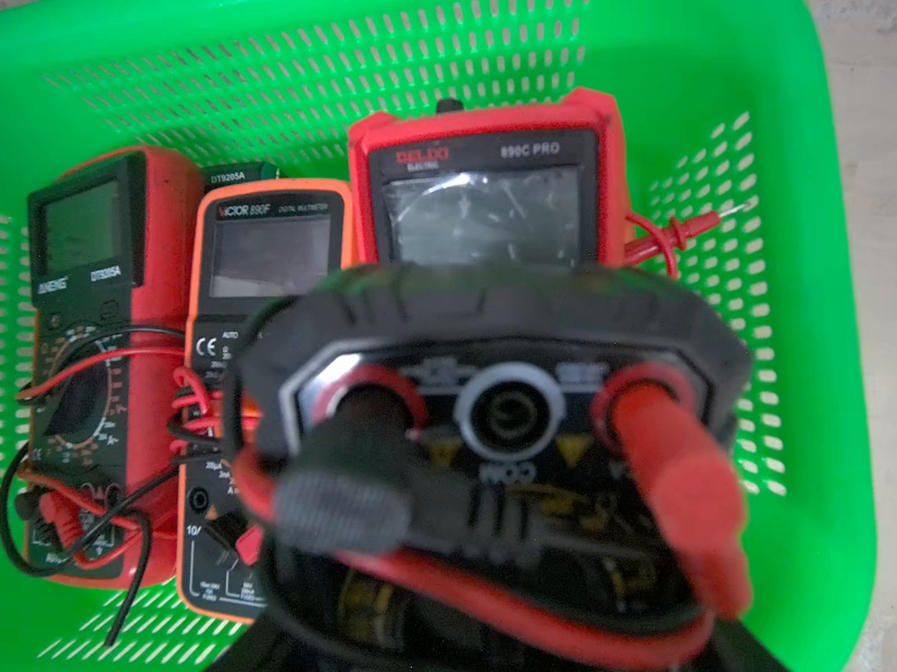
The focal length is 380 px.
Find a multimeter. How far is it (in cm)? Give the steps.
Location: (478, 185)
Opposite edges: (356, 200), (625, 175)
Size in the image = sqrt((625 - 356)^2 + (200 - 175)^2) = 270 px
True size: about 7.7 cm
Distance from the camera = focal length * true size / size in the image = 380 * 7.7 / 270 = 10.8 cm
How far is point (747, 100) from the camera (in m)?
0.13
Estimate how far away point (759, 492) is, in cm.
13.8
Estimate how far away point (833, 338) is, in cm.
11.6
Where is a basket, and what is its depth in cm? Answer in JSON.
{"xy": [224, 80], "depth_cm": 17.5}
